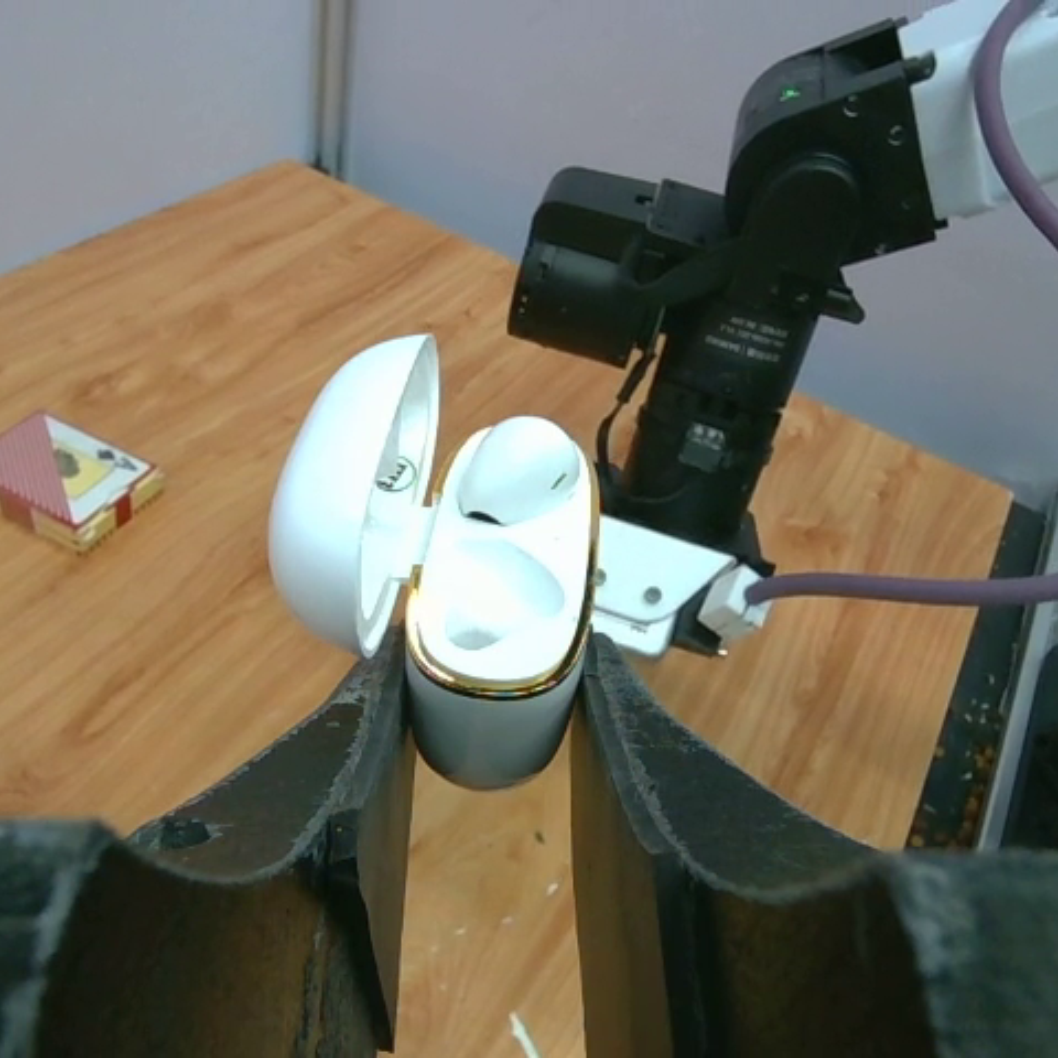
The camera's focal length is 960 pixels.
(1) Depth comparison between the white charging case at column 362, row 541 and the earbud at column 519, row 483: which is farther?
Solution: The earbud
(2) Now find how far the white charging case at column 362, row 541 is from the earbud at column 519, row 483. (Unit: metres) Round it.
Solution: 0.03 metres
